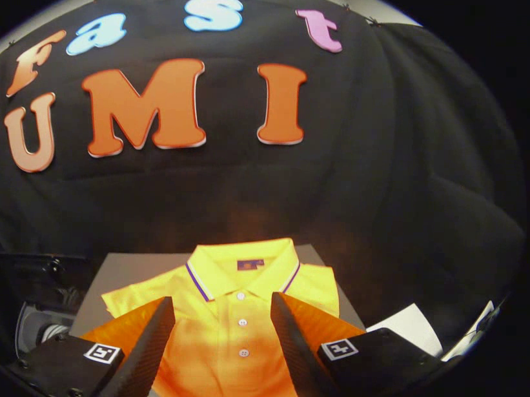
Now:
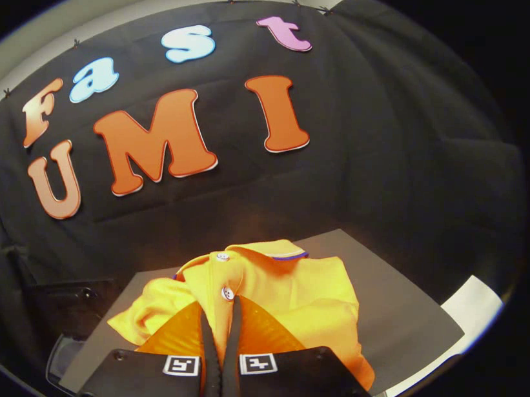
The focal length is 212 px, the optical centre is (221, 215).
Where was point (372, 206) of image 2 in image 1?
[341, 213]
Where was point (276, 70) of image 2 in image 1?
[296, 62]
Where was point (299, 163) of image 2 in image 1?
[285, 158]
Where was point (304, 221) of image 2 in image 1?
[271, 215]
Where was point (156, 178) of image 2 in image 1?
[137, 145]
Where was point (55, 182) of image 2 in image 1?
[30, 134]
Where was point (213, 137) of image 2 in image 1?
[207, 114]
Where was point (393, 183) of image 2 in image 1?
[368, 196]
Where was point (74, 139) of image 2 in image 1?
[59, 93]
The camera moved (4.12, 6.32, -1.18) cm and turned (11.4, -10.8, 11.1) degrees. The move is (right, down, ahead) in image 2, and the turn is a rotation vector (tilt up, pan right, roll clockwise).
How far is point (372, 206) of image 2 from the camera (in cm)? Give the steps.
In image 1: (341, 213)
Lens distortion: too large to triangulate
Depth by eye ≈ 67.9 cm
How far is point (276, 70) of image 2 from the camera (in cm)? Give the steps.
In image 1: (296, 62)
Lens distortion: too large to triangulate
Depth by eye ≈ 54.4 cm
